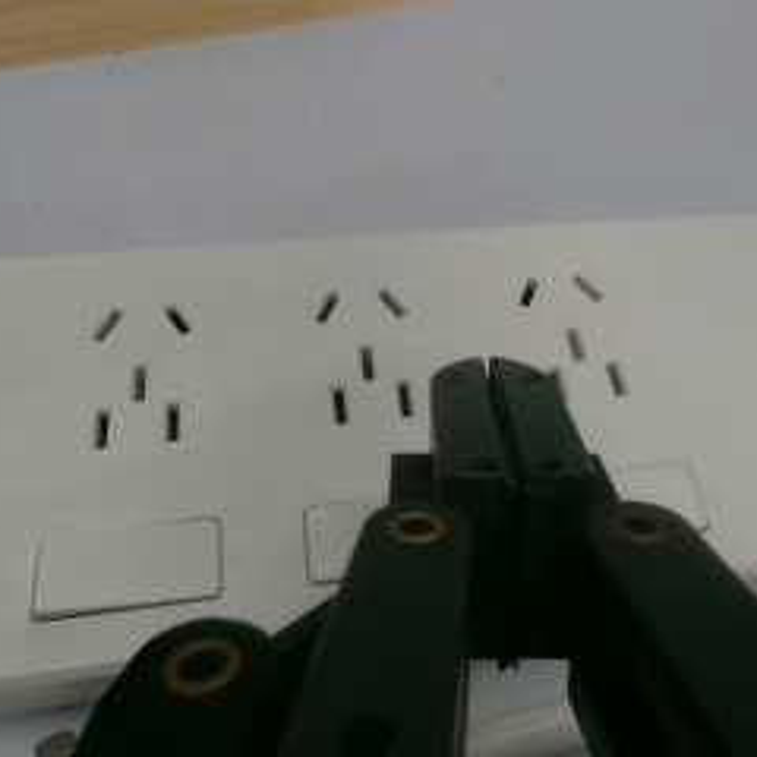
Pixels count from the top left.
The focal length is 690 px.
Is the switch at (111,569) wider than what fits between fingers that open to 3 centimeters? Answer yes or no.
no

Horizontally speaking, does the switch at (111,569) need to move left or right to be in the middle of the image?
right

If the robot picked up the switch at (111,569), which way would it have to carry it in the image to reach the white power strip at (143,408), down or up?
up

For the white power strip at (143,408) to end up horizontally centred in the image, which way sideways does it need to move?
right

